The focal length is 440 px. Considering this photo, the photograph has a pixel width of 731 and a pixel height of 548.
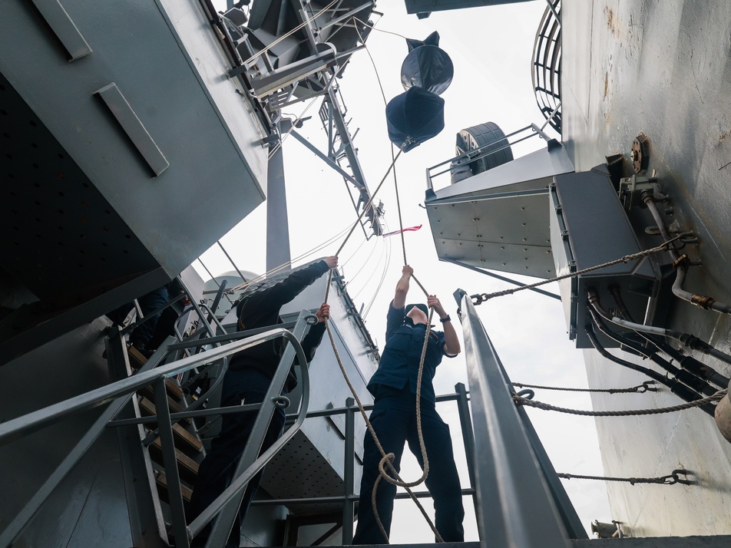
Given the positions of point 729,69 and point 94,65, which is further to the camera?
point 94,65

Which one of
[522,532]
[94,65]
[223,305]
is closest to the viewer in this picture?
[522,532]

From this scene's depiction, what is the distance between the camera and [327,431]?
408cm

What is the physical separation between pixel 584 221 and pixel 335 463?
2.99 m

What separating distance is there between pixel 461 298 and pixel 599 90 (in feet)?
9.09

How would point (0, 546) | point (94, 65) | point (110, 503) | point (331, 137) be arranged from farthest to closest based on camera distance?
point (331, 137) > point (110, 503) > point (94, 65) > point (0, 546)

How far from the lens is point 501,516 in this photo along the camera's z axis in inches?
21.6

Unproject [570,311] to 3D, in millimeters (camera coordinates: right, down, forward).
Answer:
(1380, 256, 2988)

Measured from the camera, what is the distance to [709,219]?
6.85 feet

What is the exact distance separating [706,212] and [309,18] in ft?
20.8

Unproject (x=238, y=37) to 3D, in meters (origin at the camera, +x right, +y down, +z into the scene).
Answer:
(-1.43, -2.65, 4.95)

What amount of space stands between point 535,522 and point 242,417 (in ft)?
7.65

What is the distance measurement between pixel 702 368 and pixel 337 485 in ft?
10.8

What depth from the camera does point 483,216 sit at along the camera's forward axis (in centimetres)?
529

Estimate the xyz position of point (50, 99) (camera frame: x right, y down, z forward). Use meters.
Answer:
(-1.41, -0.78, 1.97)

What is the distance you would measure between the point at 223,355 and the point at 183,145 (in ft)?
5.38

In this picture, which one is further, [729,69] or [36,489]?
[36,489]

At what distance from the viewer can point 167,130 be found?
252 centimetres

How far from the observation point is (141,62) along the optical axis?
7.65 ft

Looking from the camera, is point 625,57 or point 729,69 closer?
point 729,69

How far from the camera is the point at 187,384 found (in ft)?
12.1

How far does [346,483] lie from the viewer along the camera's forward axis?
110 inches

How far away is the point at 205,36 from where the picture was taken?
9.65 feet
